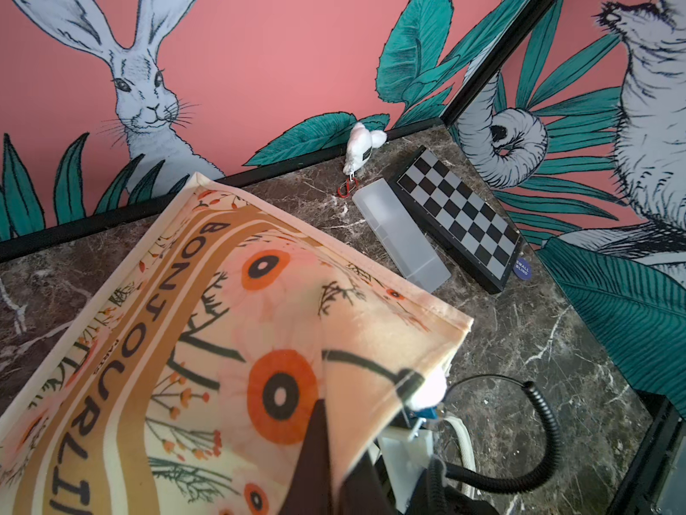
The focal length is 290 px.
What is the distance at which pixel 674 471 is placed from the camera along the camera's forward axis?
21.88 inches

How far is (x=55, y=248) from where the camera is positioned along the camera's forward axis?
35.1 cm

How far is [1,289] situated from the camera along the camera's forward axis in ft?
1.06

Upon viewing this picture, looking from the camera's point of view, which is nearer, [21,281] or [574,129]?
[21,281]

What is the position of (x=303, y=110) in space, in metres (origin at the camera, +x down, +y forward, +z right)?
(-0.226, 0.463, -0.065)

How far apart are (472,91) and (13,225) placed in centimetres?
85.8

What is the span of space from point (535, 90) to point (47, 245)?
2.878 ft

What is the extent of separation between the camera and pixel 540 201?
673mm

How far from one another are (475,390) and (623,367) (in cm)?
44.1

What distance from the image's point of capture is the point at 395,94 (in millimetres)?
569

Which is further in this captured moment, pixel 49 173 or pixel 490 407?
pixel 490 407

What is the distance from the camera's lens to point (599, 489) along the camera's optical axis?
0.49 metres

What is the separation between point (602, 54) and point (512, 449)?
63.8 centimetres

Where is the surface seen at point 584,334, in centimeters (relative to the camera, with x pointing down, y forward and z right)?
(14.8, 61.3, 49.6)

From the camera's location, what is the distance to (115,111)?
30.3cm

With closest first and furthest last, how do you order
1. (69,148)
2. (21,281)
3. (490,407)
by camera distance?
(69,148)
(21,281)
(490,407)

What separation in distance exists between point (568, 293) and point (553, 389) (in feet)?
0.87

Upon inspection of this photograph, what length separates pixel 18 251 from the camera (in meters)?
0.35

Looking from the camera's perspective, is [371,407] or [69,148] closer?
[371,407]

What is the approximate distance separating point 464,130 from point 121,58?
723 millimetres

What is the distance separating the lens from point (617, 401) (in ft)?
1.89

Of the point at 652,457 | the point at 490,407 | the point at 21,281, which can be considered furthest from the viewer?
the point at 652,457

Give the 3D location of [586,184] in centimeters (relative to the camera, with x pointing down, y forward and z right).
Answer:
(-13.8, 59.2, 48.9)
